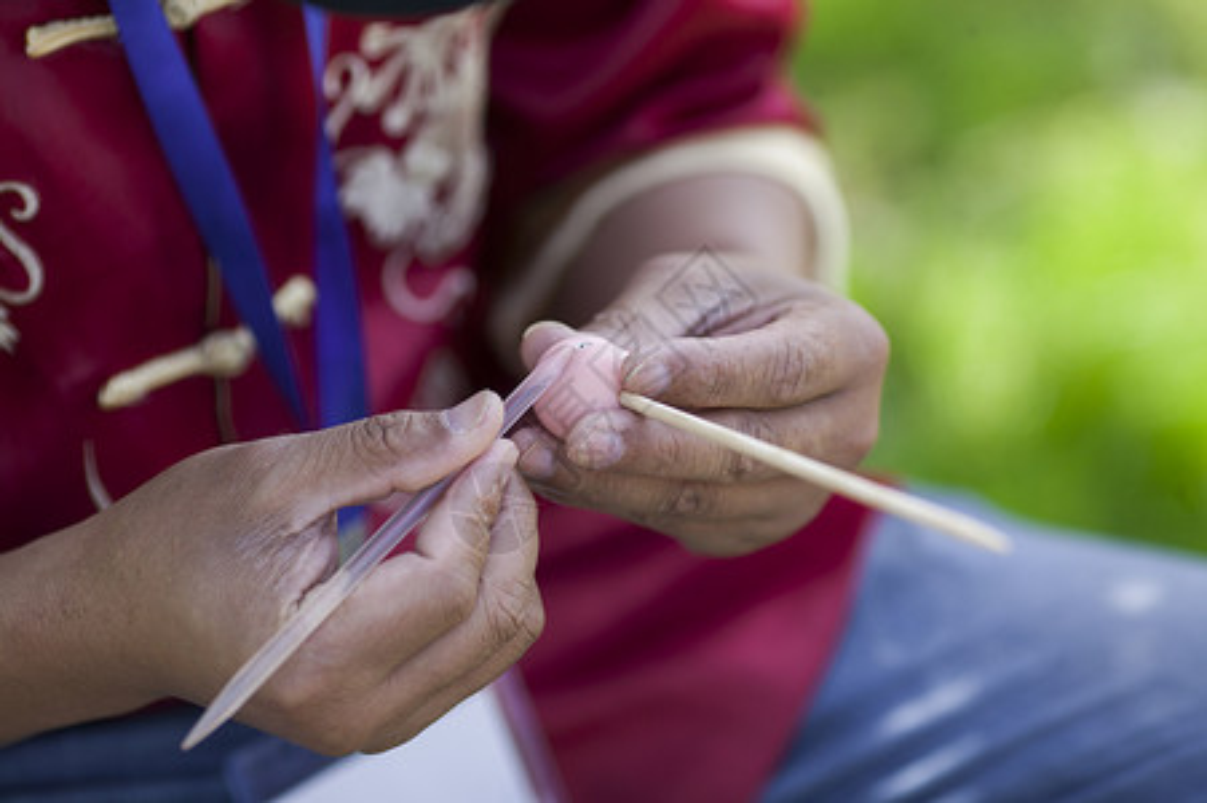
Figure out whether the spot at (175, 416) or the spot at (504, 215) is nearer the camera. Use a full sentence.

Between the spot at (504, 215) and the spot at (175, 416), the one more in the foreground is the spot at (175, 416).

If you stretched a string from the pink clay piece seen at (582, 384) straight to the spot at (750, 95), how long would it be, in inches? Use a full sentence.

The vector from the pink clay piece seen at (582, 384) to the spot at (750, 95) has a length of 12.1 inches.

Is it the spot at (750, 95) or the wooden stick that's closer to the camera? Use a full sentence.

Of the spot at (750, 95) and the wooden stick, nearest the camera position is the wooden stick.

Give me the range from the camera to the spot at (689, 611). (in inches) Use a full sentence.

In camera coordinates, the spot at (689, 611) has a depth of 34.5 inches.

From where this photo was taken, how far away is the pink clay piece, in inches? Use a full sentence.

The scene depth at the pink clay piece is 26.0 inches.

